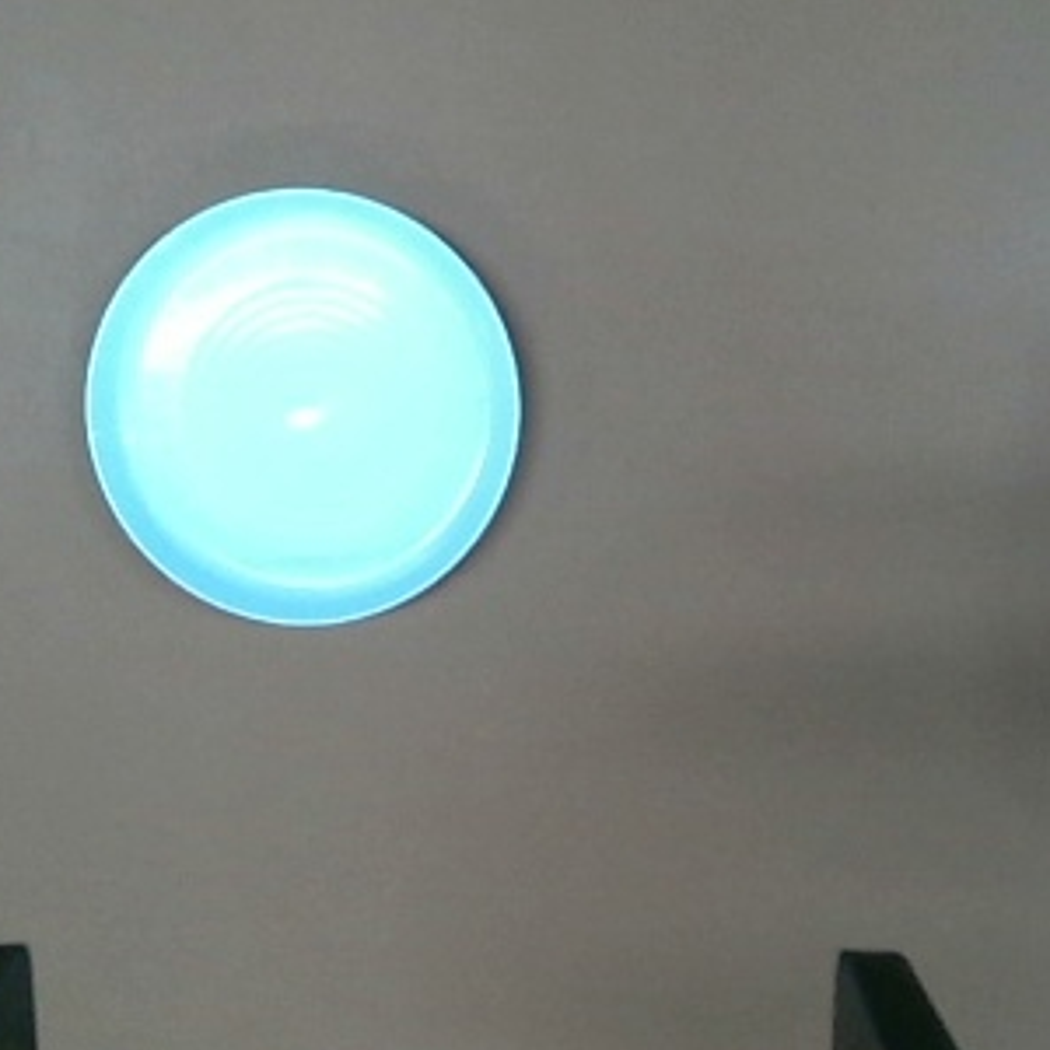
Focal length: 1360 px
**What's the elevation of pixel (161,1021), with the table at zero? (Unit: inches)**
It's 0 inches up.

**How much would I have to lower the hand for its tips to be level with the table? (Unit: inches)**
The tips are 17 inches up.

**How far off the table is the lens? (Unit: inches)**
The camera is at 23 inches.

